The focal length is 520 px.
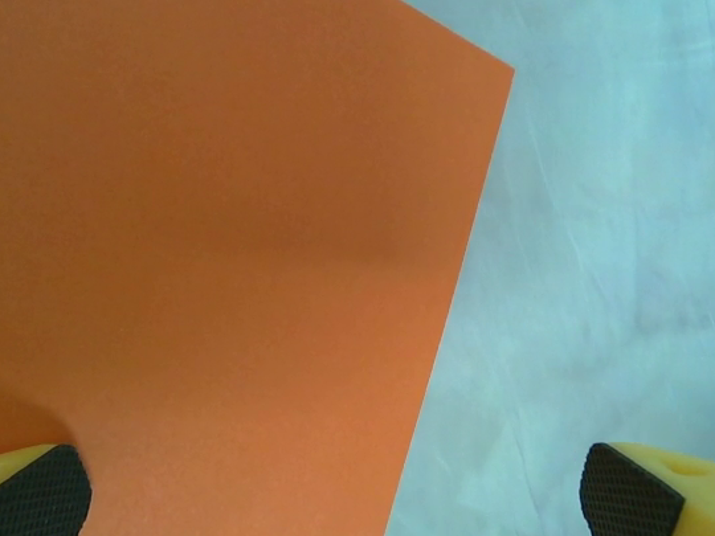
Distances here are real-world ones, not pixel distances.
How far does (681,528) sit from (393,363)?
66 mm

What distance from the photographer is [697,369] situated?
0.22 metres

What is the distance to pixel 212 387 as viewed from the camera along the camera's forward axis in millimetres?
100

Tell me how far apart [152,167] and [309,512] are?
0.278 ft

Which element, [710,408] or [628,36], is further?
[710,408]

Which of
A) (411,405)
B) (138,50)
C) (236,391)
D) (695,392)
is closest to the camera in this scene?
(138,50)

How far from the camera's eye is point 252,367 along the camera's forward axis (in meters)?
0.10

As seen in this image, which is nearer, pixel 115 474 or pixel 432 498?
pixel 115 474

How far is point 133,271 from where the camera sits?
0.09 m

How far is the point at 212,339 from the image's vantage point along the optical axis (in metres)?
0.10

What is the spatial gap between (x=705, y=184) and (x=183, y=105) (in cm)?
18.7

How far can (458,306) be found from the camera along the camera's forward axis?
0.14m

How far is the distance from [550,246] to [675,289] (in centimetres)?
7.8

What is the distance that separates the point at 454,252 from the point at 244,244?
55 millimetres

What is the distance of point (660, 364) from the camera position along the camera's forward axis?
0.658 ft

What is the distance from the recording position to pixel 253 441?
10.7 cm

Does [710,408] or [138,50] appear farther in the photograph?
[710,408]

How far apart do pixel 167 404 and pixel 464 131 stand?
8.9 centimetres

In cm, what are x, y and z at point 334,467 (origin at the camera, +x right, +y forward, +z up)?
(-0.6, 12.2, -4.7)

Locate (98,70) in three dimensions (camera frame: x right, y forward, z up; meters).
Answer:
(-0.041, 0.080, 0.031)

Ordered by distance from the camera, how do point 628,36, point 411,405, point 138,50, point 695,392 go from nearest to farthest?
point 138,50, point 411,405, point 628,36, point 695,392

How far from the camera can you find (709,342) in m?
0.22

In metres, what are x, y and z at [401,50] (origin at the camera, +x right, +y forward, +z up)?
(0.009, 0.110, 0.046)
